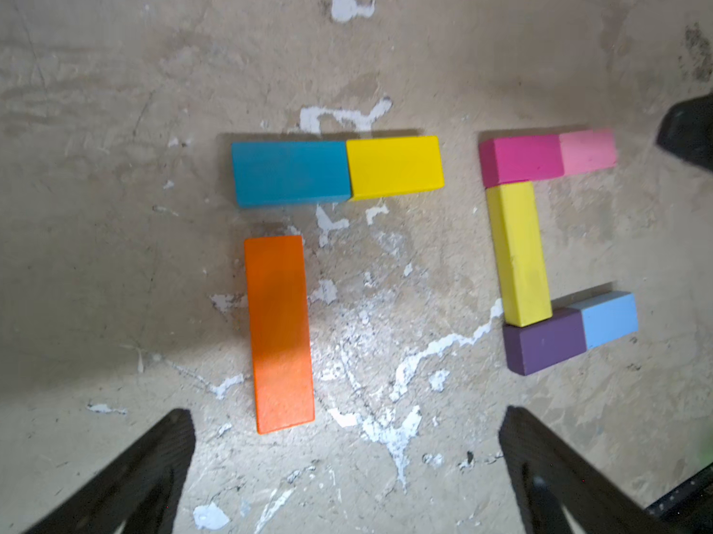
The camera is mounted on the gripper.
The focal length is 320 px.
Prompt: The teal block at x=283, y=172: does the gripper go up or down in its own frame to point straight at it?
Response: Up

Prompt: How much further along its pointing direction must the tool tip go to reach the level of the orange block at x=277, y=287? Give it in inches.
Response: Approx. 3 inches

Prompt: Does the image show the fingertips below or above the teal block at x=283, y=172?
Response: Below

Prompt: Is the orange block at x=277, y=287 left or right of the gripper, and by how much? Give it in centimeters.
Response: Left: 4 centimeters

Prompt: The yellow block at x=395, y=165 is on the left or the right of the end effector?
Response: Right

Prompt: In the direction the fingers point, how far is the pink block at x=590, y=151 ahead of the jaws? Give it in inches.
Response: Approx. 7 inches

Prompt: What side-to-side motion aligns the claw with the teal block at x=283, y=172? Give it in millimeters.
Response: Left: 35 millimeters

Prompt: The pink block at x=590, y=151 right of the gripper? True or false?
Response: True

